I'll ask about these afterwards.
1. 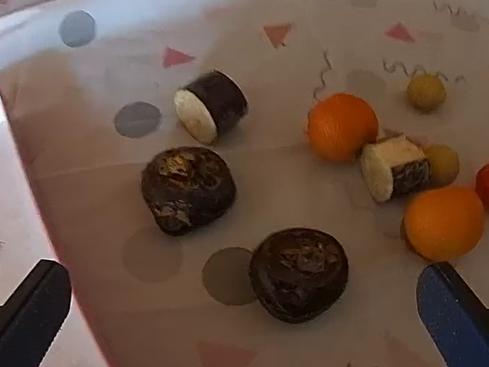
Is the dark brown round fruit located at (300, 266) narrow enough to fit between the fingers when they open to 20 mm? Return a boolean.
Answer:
false
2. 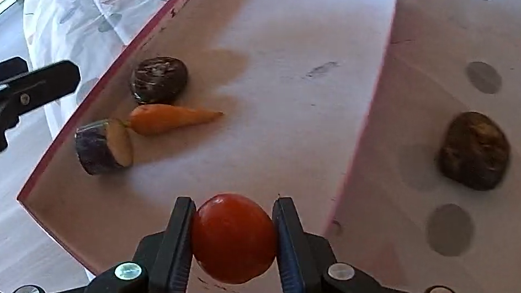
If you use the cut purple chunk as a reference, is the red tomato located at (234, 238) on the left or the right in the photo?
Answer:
right
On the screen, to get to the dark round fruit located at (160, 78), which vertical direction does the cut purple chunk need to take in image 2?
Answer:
up
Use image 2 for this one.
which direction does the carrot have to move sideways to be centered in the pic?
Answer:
right
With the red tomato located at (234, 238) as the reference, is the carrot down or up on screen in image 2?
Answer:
up
